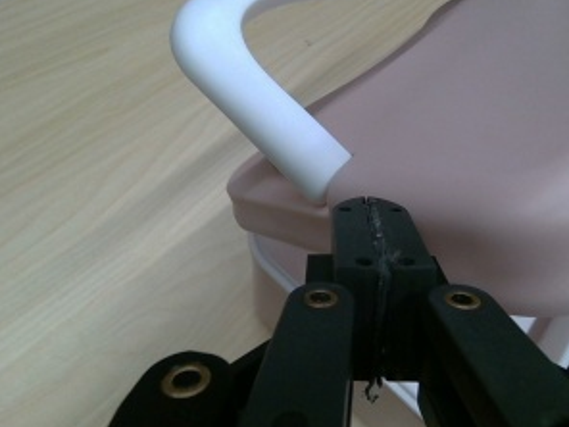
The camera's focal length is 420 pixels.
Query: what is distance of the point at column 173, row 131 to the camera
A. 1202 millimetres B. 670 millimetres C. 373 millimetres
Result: C. 373 millimetres
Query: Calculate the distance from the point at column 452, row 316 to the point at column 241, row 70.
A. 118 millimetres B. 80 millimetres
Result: A. 118 millimetres
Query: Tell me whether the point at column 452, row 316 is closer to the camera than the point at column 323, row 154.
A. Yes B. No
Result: A. Yes
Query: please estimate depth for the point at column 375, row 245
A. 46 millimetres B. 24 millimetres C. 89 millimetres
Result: C. 89 millimetres
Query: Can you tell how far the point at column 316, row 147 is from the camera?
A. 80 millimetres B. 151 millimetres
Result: B. 151 millimetres
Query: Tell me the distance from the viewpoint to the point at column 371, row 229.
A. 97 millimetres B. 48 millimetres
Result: A. 97 millimetres
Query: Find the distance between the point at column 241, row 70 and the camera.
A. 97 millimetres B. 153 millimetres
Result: B. 153 millimetres
